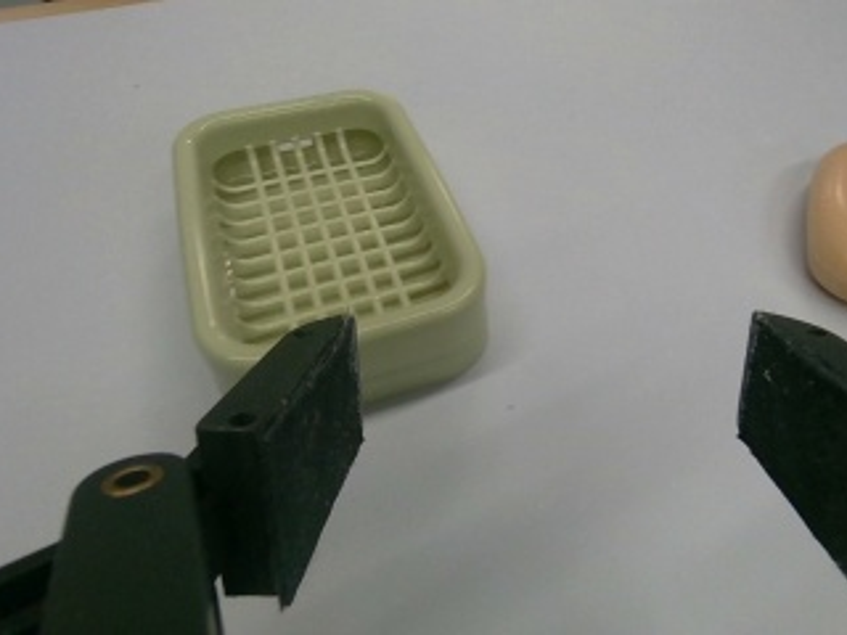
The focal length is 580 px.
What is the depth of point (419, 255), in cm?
19.8
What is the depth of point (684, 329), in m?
0.202
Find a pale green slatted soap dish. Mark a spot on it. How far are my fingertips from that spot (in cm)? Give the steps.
Where the fingertips would meet: pixel (544, 350), depth: about 11.2 cm
Pale green slatted soap dish: pixel (326, 234), depth: about 19.8 cm
Ahead = object depth - fingertip depth = 19.8 - 11.2 = 8.6 cm
Right of the fingertips: about -6.7 cm
Down from the fingertips: about -3.5 cm
Total distance = sqrt(ahead^2 + right^2 + down^2) = sqrt(8.6^2 + (-6.7)^2 + (-3.5)^2) = 11.4 cm
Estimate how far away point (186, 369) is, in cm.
18.2
